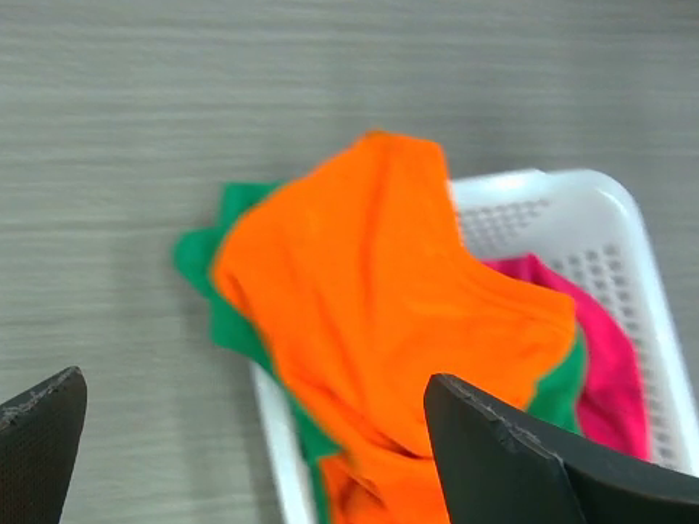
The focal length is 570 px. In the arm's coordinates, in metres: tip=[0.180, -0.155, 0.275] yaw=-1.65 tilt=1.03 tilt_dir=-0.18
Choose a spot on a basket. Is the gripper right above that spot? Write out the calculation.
Basket: at (577, 230)
Spot straight below the gripper: (200, 398)
Offset right in the image ≈ 0.246 m
Offset up in the image ≈ 0.112 m
Image right, in the arm's axes = (cos(yaw), sin(yaw)) = (cos(-1.65), sin(-1.65)) = (-0.079, -0.997)
Image up, in the arm's axes = (-sin(yaw), cos(yaw)) = (0.997, -0.079)
Move = offset right × image right + offset up × image up = 0.246 × (-0.079, -0.997) + 0.112 × (0.997, -0.079) = (0.092, -0.254) m
Goal = tip + move = (0.180, -0.155) + (0.092, -0.254) = (0.272, -0.409) m
Length of the move = √(0.092² + (-0.254)²) = 0.270 m
Lined up (within 0.02 m)? 0.270 ≥ 0.02, so no
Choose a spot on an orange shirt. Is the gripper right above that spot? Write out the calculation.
Orange shirt: at (389, 288)
Spot straight below the gripper: (200, 398)
Offset right in the image ≈ 0.088 m
Offset up in the image ≈ 0.056 m
Image right, in the arm's axes = (cos(yaw), sin(yaw)) = (cos(-1.65), sin(-1.65)) = (-0.079, -0.997)
Image up, in the arm's axes = (-sin(yaw), cos(yaw)) = (0.997, -0.079)
Move = offset right × image right + offset up × image up = 0.088 × (-0.079, -0.997) + 0.056 × (0.997, -0.079) = (0.049, -0.092) m
Goal = tip + move = (0.180, -0.155) + (0.049, -0.092) = (0.229, -0.247) m
Length of the move = √(0.049² + (-0.092)²) = 0.104 m
Lined up (within 0.02 m)? 0.104 ≥ 0.02, so no
